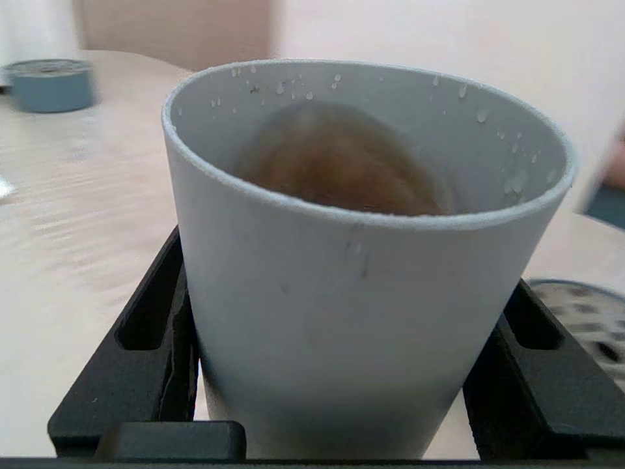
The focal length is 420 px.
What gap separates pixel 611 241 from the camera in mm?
481

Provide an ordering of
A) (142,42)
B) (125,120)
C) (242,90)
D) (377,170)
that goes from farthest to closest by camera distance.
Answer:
(142,42), (125,120), (377,170), (242,90)

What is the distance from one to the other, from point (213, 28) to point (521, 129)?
4.142ft

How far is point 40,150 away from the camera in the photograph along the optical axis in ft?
1.732

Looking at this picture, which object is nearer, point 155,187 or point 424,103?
point 424,103

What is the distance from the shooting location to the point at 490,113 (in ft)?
0.301

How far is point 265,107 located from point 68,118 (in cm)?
65.7

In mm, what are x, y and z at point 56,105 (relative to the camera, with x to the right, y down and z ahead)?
(-397, -199, 624)

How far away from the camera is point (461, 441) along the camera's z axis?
0.252 metres

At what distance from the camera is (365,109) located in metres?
0.110

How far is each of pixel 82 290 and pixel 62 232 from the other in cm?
9.5

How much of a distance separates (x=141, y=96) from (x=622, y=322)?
0.748 meters

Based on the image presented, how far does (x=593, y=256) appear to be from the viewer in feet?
1.478

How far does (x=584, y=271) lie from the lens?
0.425 metres

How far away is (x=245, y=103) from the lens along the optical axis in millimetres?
96

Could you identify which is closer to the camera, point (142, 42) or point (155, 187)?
point (155, 187)

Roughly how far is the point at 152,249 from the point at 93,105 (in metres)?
0.433

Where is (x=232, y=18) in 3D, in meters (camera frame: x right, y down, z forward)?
(-0.234, -0.619, 1.201)

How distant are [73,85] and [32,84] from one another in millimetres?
56

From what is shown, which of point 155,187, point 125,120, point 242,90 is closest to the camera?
point 242,90

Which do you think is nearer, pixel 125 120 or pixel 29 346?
pixel 29 346

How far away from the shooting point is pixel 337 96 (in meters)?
0.108

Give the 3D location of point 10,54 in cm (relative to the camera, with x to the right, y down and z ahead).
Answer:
(-47.0, -28.1, 62.1)
